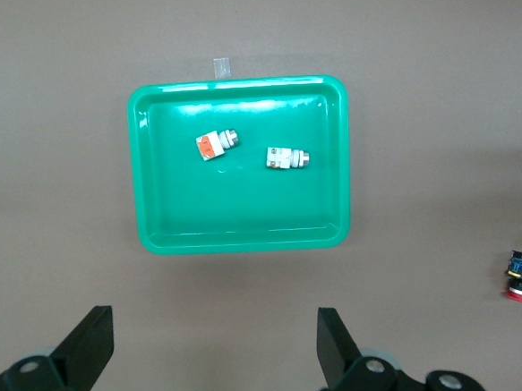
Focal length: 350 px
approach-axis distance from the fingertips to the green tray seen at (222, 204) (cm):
40.0
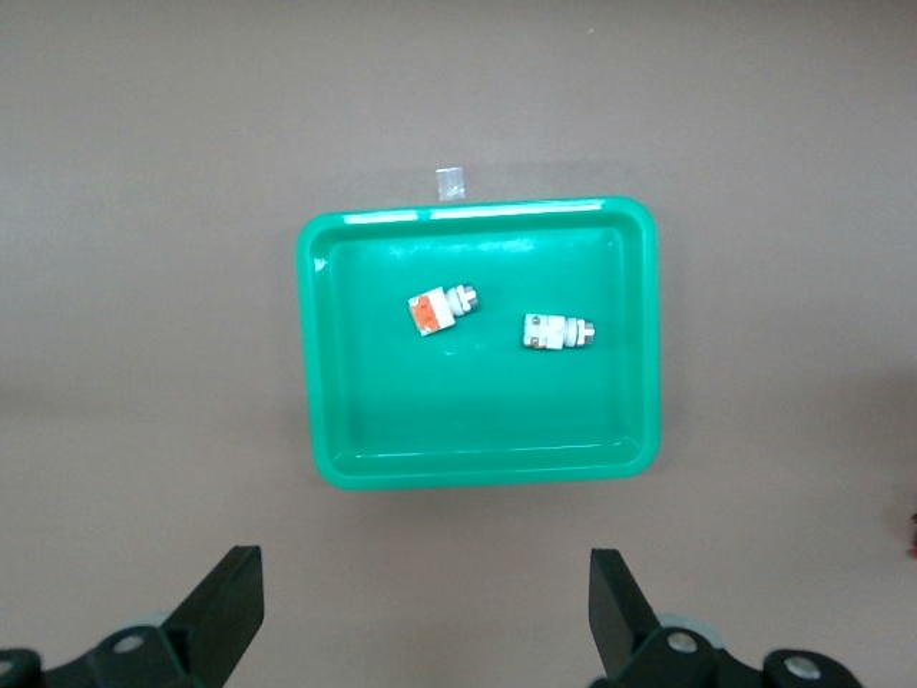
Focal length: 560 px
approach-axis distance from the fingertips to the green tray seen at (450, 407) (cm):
38.6
